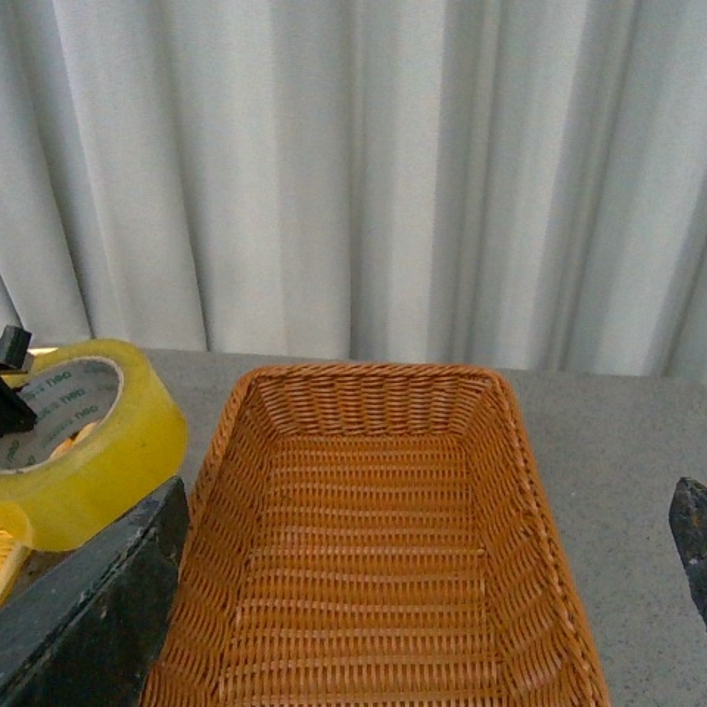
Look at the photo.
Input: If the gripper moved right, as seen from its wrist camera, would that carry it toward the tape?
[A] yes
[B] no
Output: B
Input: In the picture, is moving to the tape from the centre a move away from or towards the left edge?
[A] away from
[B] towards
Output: B
